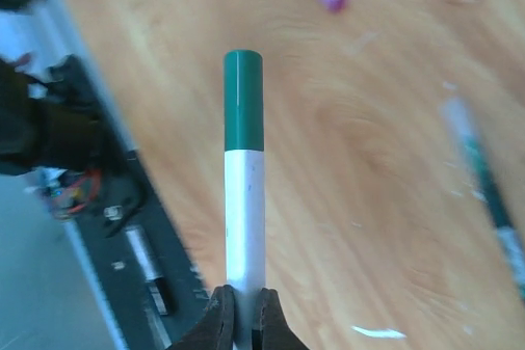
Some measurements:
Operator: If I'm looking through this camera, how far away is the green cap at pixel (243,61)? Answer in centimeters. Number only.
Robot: 13.7
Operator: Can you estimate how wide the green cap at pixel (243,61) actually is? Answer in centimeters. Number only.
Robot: 1.2
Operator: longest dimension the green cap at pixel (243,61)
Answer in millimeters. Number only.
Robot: 30
